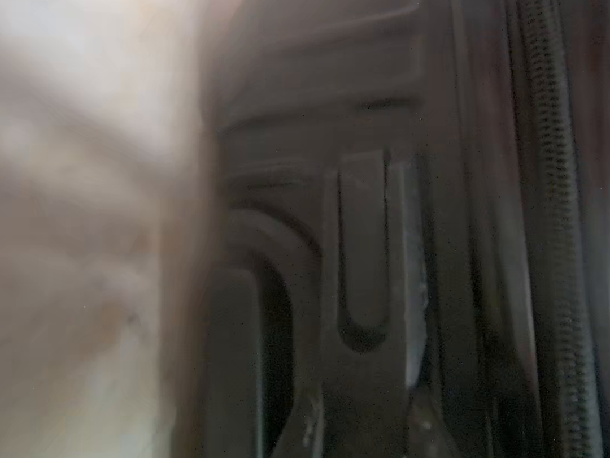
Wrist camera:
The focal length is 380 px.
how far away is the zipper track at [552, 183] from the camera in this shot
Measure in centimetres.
8.5
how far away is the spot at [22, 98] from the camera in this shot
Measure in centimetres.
9.0
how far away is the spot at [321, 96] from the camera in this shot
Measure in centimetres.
11.8
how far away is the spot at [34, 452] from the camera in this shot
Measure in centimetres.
9.6
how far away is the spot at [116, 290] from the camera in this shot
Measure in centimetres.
11.4
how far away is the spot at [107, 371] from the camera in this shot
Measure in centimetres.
11.2
